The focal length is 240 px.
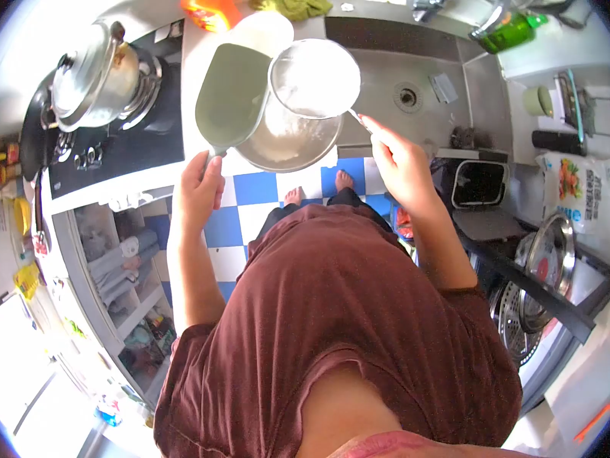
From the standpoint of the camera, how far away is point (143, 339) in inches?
44.13

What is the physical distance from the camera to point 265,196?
1.266 m

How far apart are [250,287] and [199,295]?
0.454ft

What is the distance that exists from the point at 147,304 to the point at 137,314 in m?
0.135

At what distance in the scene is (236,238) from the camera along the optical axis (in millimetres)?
1391

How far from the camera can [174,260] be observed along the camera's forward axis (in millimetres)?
300

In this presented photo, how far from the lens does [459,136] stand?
2.135 ft

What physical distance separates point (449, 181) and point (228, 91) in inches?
25.20

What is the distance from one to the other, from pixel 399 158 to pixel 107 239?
4.538 feet

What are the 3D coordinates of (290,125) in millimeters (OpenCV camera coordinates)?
(-29, -208, 440)

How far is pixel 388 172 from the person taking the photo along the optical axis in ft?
0.944

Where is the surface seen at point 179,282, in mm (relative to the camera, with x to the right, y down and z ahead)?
(-188, 81, 309)

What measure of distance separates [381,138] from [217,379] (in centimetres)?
33.6

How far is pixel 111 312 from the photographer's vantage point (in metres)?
0.849

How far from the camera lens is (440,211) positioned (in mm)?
279

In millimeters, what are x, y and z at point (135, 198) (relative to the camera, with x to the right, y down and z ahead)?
(-515, -90, 576)

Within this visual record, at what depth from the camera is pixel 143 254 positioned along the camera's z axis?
4.067 ft

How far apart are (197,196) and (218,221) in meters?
1.060
